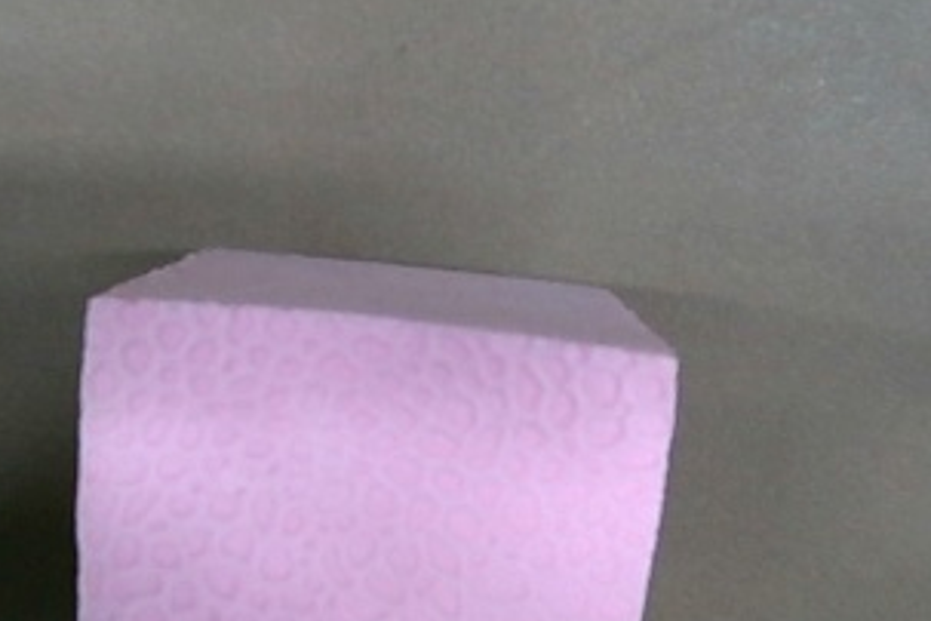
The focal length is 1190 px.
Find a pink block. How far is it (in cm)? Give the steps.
Pixel: (370, 484)
Edges: (80, 549), (639, 605)
Size in pixels = sqrt((639 - 80)**2 + (605 - 549)**2) = 562 px
Actual size ~ 5.6 cm
Depth = focal length * actual size / size in pixels = 1190 * 5.6 / 562 = 11.9 cm
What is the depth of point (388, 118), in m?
0.197
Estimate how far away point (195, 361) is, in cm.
11.6
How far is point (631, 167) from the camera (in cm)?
19.7
